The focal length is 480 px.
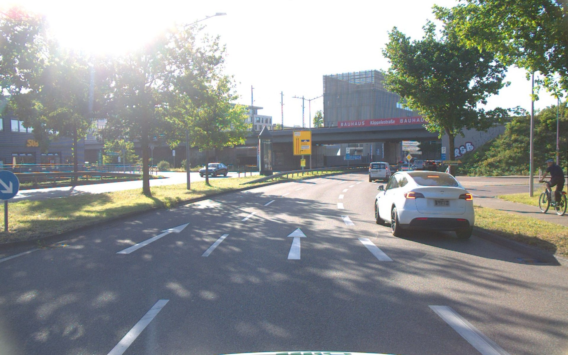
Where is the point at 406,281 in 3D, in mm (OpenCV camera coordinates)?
(1748, 1517, 7104)

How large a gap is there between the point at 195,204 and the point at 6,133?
104 feet

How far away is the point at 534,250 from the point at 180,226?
8684 millimetres

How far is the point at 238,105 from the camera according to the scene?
34.3 m

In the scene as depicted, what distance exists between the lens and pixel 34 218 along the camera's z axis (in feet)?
44.7

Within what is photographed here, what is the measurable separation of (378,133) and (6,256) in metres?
71.8

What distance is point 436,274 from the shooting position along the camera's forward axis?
7.58 metres

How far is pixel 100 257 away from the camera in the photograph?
28.0 feet

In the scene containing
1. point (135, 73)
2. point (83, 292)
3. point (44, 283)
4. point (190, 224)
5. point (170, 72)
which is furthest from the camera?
point (170, 72)

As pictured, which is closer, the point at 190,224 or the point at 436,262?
the point at 436,262

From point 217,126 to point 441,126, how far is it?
16.7 m

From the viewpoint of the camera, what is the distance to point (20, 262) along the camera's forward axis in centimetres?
786

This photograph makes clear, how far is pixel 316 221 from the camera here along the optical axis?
1529 cm

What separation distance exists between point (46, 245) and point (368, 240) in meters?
6.86

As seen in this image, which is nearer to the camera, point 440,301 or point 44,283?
point 440,301

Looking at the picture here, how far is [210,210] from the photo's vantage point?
58.6ft

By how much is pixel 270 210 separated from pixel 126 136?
7525 millimetres

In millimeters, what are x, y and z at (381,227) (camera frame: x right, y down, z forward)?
(2748, 1492, 14103)

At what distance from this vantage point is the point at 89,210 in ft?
51.7

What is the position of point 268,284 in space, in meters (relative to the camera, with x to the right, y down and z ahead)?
(-0.29, 1.48, 6.76)

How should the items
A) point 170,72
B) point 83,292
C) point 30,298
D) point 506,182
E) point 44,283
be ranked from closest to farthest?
point 30,298, point 83,292, point 44,283, point 170,72, point 506,182

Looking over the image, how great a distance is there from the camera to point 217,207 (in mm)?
19380

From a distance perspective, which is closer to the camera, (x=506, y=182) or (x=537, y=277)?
(x=537, y=277)
